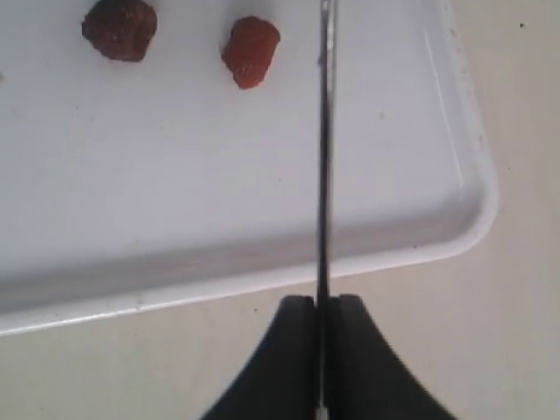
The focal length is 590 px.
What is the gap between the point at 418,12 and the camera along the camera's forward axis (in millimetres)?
255

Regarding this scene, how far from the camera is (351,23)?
0.248m

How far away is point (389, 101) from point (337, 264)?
0.243 feet

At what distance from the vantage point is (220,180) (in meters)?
0.223

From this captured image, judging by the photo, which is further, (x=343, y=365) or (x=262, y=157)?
(x=262, y=157)

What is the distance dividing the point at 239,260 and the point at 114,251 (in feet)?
0.141

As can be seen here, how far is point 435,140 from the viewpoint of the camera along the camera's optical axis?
0.795 feet

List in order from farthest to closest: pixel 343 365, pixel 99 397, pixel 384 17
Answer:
pixel 384 17 > pixel 99 397 > pixel 343 365

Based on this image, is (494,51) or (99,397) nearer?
(99,397)

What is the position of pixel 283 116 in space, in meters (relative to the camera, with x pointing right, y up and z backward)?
(0.001, 0.037, -0.233)

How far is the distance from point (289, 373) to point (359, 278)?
0.141m

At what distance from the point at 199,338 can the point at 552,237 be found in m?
0.148

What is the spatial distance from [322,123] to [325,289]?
0.065 m

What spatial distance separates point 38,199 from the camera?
210 mm

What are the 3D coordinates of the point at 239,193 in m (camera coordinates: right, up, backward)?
(-0.015, 0.006, -0.223)

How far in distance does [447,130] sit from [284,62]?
74 millimetres

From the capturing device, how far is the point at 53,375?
0.201 meters

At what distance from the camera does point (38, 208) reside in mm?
210

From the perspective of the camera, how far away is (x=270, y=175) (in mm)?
227

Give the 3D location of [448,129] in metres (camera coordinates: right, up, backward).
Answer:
(0.070, 0.034, -0.244)

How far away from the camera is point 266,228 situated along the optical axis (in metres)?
0.222

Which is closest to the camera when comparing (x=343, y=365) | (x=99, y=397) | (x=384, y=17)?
(x=343, y=365)
